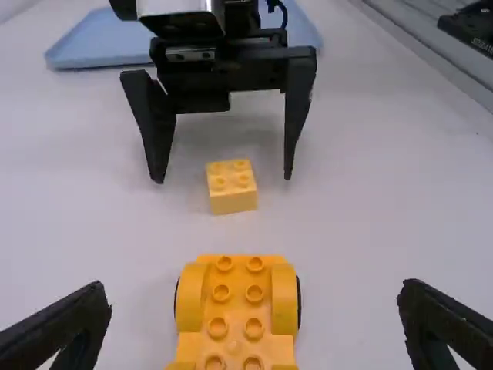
<question>Which is it in the photo: is the yellow brick at <245, 294> up or down from the small yellow block at <232, 184>?
A. down
B. up</question>
<answer>A</answer>
<question>If the robot picked up the yellow brick at <245, 294> and carried it to the small yellow block at <232, 184>, would that object end up farther from the camera or closer to it than where it started?
A. farther
B. closer</question>
<answer>A</answer>
<question>In terms of width, is the small yellow block at <232, 184> smaller than 0.08 m?
A. Yes
B. No</question>
<answer>A</answer>
